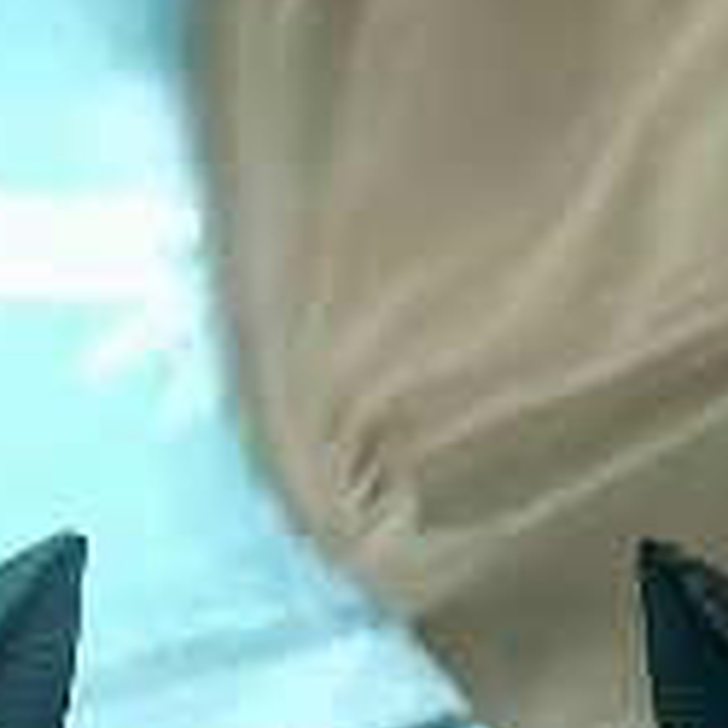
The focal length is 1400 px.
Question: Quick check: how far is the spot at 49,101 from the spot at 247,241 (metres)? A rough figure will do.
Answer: approx 0.05 m

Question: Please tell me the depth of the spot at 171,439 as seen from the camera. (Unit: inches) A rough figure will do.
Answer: I'd say 10 in.

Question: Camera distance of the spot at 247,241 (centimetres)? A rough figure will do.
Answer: Roughly 23 cm.

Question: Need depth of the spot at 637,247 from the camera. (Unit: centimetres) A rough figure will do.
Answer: 30 cm, roughly.

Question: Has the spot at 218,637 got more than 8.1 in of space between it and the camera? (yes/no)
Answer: yes

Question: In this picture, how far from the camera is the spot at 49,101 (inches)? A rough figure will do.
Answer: Its depth is about 7 in.

